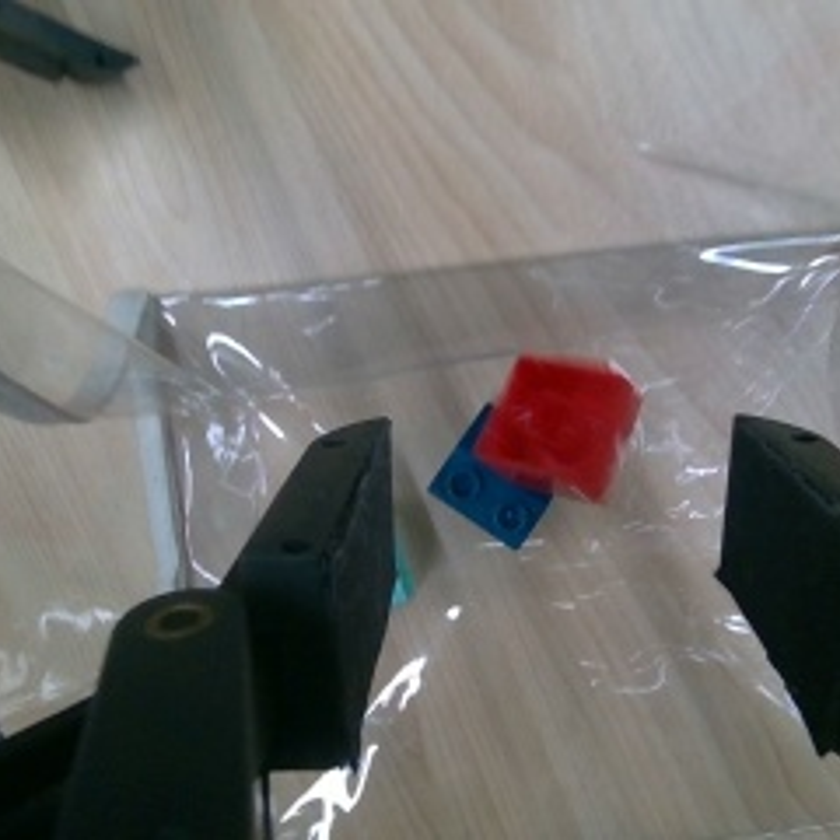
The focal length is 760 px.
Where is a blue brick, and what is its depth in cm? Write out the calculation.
Position in the image: (491, 491)
Opposite edges: (456, 447), (546, 509)
Size in pixels = √((546 − 456)² + (509 − 447)²) = 109 px
Physical size ≈ 3.1 cm
Depth = focal length × physical size / size in pixels = 760 × 3.1 / 109 = 21.6 cm
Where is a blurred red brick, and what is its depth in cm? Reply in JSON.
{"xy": [561, 421], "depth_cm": 20.9}
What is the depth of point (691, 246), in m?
0.245
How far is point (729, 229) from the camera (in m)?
0.245
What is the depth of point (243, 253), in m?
0.243
